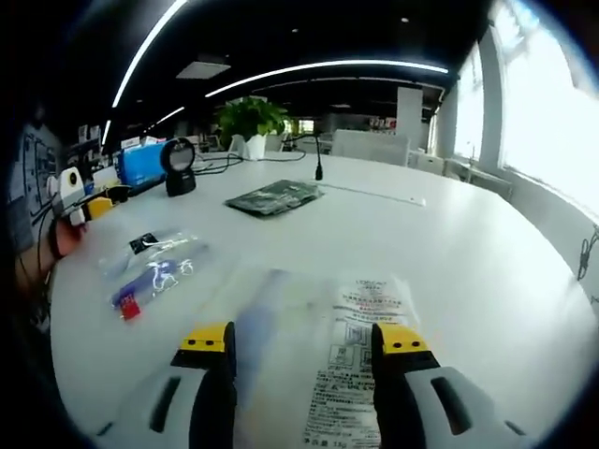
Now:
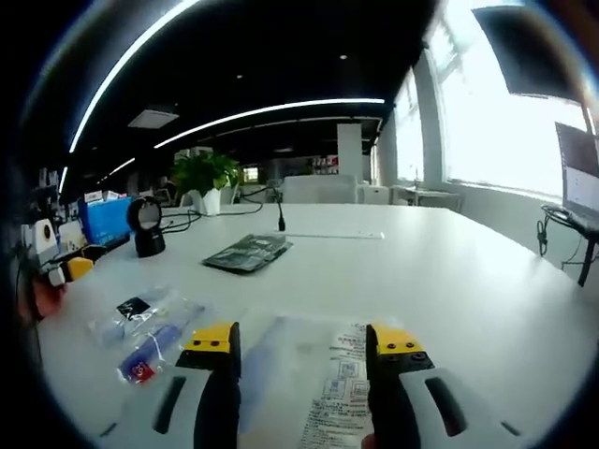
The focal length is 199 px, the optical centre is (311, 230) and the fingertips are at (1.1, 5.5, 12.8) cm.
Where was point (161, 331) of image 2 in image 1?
[160, 265]
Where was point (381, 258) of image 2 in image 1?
[413, 225]
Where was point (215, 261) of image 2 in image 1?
[237, 202]
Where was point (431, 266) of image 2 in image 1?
[466, 248]
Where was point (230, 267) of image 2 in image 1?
[250, 209]
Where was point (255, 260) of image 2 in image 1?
[276, 204]
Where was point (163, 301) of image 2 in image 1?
[172, 238]
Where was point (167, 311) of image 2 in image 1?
[172, 247]
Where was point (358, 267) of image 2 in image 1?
[386, 229]
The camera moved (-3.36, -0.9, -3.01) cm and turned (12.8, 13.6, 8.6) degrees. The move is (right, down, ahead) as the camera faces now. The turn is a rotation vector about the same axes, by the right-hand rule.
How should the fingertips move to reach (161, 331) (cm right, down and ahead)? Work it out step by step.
In image 1: (160, 265)
Lens distortion: large, but it mostly cancels out here
Without the rotation = (160, 265) rotated by (-12.8, -13.6, -8.6) degrees = (59, 367)
Shift in x = 59 − 161 = -102 px
Pixels from centre = 59 − 311 = -252 px
Depth = (focal length × move right − pixels from centre × move ahead) ÷ shift = (199 × (-3.36) − (-252) × (-3.01)) ÷ (-102) = (-668.64 − 758.52) ÷ (-102) = -1427.16 ÷ (-102) = 14.0 cm
Right of the camera ≈ -15.4 cm
Down from the camera ≈ 10.3 cm
From the fingertips = (right, down, depth) − fingertips = (-15.4, 10.3, 14.0) − (1.1, 5.5, 12.8) = (-16.5, 4.8, 1.2) cm
Between the fingers? no
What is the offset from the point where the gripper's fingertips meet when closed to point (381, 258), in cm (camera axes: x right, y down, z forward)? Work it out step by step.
In image 1: (413, 225)
Lens distortion: too large to triangulate
Estimated depth ≈ 33.1 cm
Right of the camera ≈ 12.1 cm
Down from the camera ≈ 4.8 cm
From the fingertips = (right, down, depth) − fingertips = (12.1, 4.8, 33.1) − (1.1, 5.5, 12.8) = (11.0, -0.7, 20.3) cm
Between the fingers? no
